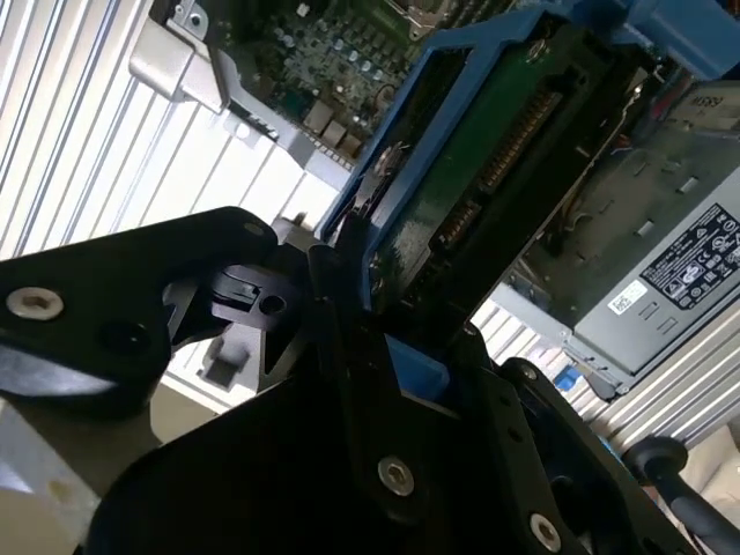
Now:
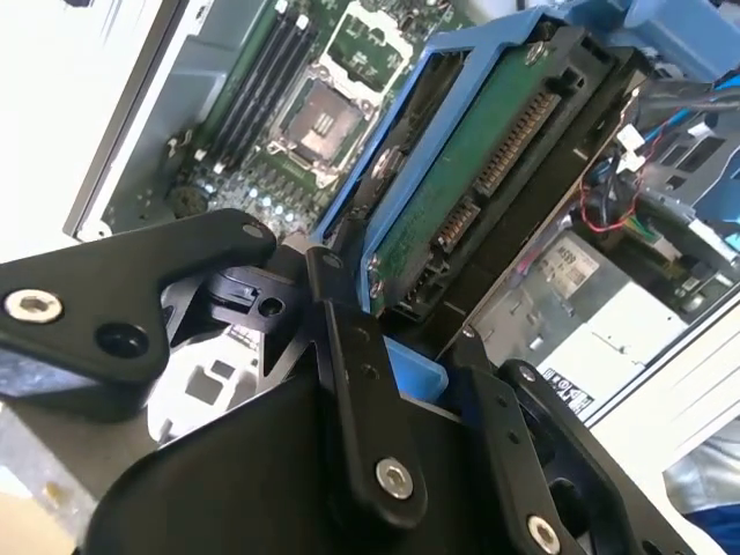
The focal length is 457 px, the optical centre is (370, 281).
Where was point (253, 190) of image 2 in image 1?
[339, 41]
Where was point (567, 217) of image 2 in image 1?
hidden
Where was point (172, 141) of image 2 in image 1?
out of view
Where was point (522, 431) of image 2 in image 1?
on the gripper
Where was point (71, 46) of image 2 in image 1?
out of view
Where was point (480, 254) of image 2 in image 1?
moved
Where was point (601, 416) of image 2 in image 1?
out of view
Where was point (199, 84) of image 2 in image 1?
out of view
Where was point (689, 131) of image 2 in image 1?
out of view
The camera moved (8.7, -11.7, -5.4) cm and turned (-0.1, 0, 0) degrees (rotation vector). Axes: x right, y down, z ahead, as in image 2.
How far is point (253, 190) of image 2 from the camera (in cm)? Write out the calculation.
In image 1: (339, 41)
Lens distortion: small
Without the rotation = (339, 41) rotated by (0.1, 0, 0) degrees = (339, 40)
Disparity in y = 40 - 190 = -150 px
Pixels from centre = 40 - 281 = -241 px
Depth = (focal length * move down - pixels from centre * move ahead) / disparity = (457 * (-11.7) - (-241) * (-5.4)) / (-150) = (-5346.9 - 1301.4) / (-150) = -6648.3 / (-150) = 44.3 cm
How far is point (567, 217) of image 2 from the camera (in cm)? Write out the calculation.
In image 1: hidden, so can't triangulate
Depth ≈ 44.1 cm
